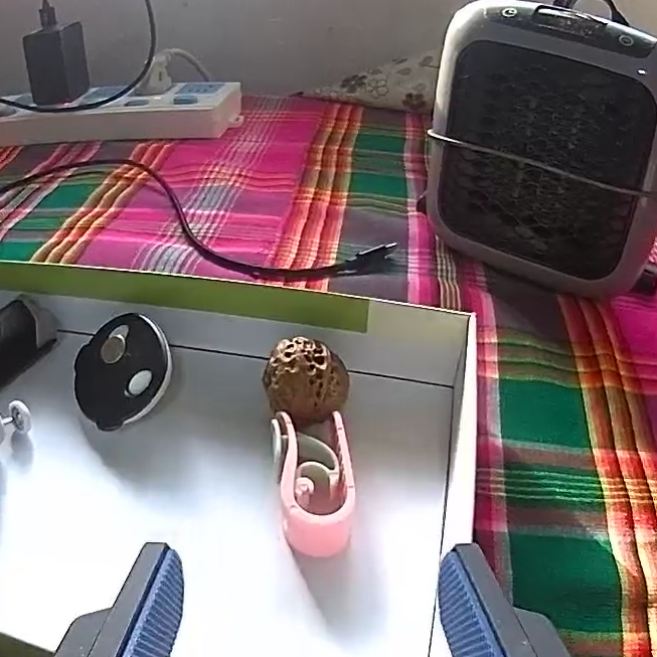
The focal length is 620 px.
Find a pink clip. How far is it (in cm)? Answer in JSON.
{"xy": [312, 470], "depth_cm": 18.8}
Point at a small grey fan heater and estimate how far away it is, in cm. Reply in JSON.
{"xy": [558, 111], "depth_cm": 23.0}
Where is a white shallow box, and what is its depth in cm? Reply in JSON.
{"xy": [307, 656], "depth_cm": 15.8}
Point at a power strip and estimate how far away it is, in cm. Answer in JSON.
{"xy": [195, 111], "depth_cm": 41.5}
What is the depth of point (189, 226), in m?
0.325
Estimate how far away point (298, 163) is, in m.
0.394
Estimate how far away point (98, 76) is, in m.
0.555
